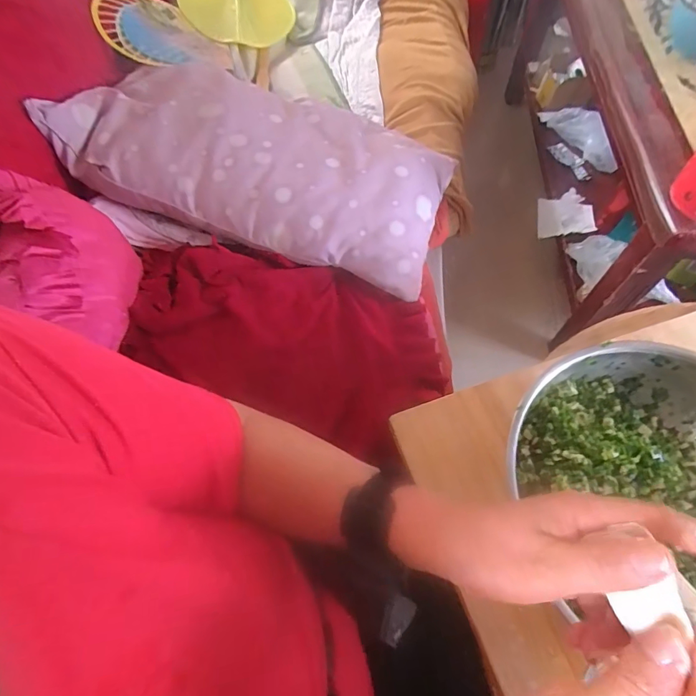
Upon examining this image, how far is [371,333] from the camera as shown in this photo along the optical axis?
2.021ft

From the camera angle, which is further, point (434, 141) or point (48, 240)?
point (434, 141)

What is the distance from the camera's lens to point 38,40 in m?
0.718

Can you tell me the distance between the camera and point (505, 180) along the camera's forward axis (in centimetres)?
145.2

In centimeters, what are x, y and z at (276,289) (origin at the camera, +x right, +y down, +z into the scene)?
(-10.5, -8.6, 64.1)

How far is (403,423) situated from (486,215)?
120.2 cm

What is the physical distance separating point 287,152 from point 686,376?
0.608 metres

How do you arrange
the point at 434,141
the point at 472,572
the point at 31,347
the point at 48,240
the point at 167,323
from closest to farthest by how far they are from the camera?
1. the point at 31,347
2. the point at 472,572
3. the point at 48,240
4. the point at 167,323
5. the point at 434,141

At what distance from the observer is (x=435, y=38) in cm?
99.4

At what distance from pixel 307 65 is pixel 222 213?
55.0 cm

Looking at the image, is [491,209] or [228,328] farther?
[491,209]

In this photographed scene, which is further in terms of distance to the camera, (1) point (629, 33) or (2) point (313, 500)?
(1) point (629, 33)

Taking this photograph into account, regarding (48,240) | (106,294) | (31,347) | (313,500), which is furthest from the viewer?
(106,294)

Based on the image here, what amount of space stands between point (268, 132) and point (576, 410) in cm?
60.5

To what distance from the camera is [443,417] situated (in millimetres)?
463

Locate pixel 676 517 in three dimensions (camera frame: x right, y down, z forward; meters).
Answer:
(0.159, 0.082, 0.205)

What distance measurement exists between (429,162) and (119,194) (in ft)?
1.652

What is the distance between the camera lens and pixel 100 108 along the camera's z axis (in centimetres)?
74.1

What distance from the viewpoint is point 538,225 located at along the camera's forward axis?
3.540 feet

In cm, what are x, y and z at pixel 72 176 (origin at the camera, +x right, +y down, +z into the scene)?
(-44.5, -27.7, 71.0)

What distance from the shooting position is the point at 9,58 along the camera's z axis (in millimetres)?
684

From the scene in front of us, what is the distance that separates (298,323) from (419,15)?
0.947 metres

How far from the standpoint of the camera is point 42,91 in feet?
2.302
